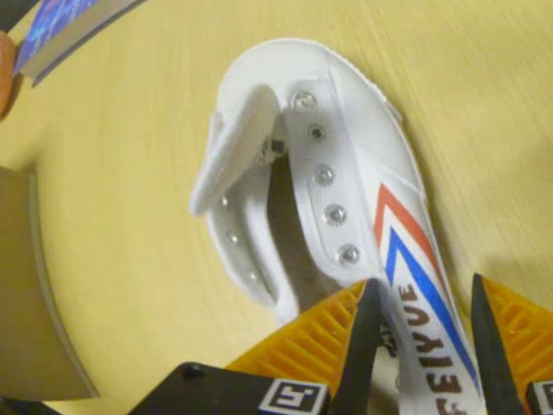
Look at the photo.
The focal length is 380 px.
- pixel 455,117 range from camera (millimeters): 181
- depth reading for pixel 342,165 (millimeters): 163
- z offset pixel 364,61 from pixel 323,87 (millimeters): 41
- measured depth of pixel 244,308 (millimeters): 227
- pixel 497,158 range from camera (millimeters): 168
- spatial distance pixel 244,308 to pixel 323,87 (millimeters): 153
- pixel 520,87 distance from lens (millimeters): 165
